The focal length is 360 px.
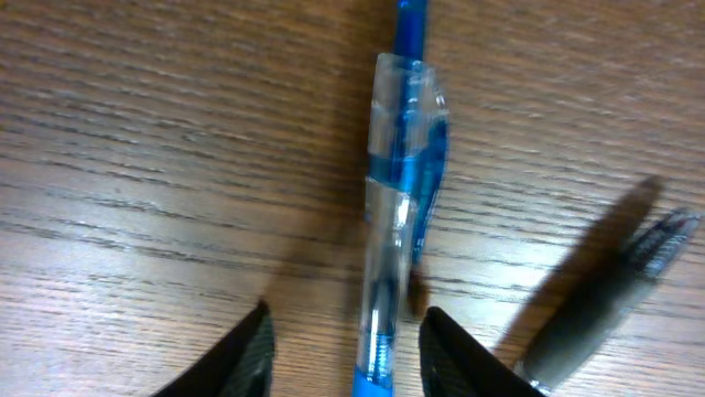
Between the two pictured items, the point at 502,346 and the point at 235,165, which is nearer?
the point at 235,165

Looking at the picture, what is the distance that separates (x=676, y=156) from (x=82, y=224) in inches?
5.40

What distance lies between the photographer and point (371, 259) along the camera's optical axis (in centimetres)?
7.9

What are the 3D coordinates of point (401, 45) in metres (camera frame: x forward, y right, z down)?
(0.061, 0.008, -0.026)

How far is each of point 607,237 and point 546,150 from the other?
0.104 ft

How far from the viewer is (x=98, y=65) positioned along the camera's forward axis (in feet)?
0.22

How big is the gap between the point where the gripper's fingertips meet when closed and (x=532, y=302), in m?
0.05

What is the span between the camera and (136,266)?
0.09m

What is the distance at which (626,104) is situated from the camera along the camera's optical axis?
7.5 cm

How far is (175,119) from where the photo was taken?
0.237ft

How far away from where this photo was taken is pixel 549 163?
80 mm

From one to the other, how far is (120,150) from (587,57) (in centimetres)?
9.8

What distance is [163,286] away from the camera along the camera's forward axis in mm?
90

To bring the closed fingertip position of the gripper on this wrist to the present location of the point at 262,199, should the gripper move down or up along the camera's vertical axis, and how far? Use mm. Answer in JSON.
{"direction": "up", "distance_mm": 34}

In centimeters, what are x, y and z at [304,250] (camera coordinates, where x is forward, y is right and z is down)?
(8.7, -1.2, 1.2)

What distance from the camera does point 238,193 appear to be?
0.262 ft

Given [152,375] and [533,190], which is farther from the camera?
[152,375]

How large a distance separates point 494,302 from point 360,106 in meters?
0.06

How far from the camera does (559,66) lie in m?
0.07

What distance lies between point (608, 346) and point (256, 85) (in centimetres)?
12.3

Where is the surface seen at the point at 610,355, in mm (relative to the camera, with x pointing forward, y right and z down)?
(109, 79, 48)

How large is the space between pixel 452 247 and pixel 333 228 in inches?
1.18

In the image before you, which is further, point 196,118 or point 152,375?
point 152,375

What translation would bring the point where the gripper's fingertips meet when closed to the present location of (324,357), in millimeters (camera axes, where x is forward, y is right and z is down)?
(8, -8, 12)

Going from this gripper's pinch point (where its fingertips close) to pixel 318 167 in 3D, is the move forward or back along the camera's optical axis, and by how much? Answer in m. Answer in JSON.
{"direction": "back", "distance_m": 0.017}
